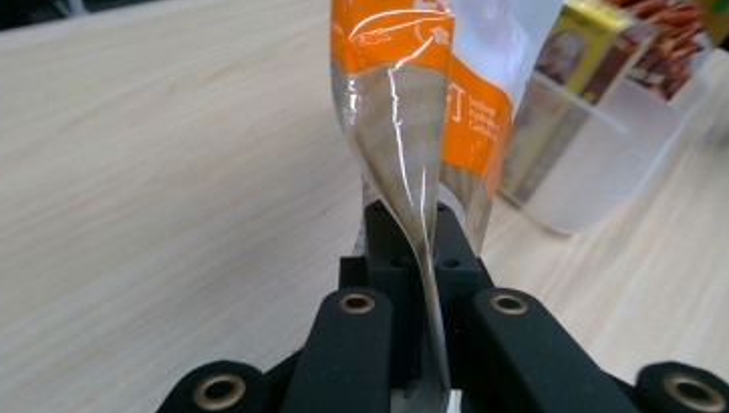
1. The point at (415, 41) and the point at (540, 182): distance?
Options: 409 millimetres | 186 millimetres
186 millimetres
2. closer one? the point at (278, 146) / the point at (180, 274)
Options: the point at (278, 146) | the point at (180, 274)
the point at (180, 274)
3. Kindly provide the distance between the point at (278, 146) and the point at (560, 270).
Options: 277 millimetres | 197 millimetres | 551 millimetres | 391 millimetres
197 millimetres
